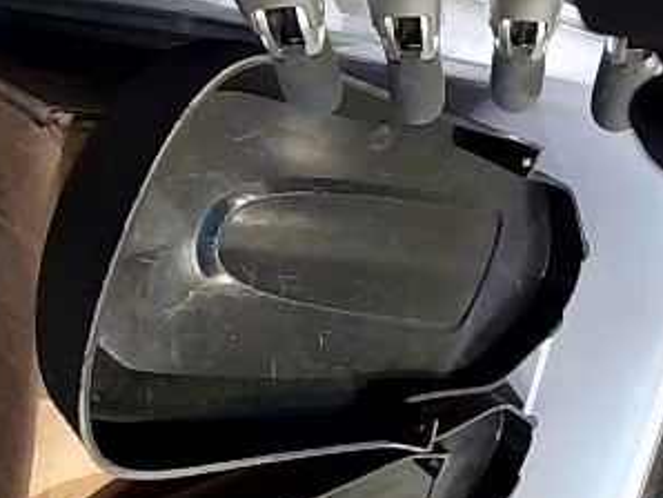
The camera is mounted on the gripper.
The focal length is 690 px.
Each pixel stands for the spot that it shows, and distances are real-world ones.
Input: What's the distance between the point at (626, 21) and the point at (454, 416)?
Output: 0.288m
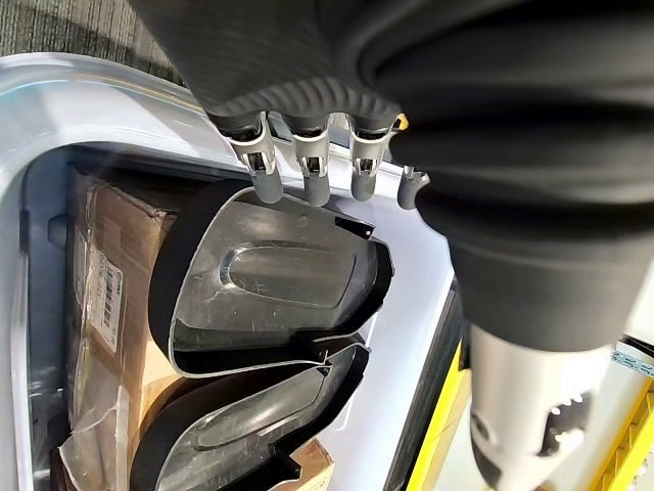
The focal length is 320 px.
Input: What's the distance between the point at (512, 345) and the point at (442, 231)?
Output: 0.025m
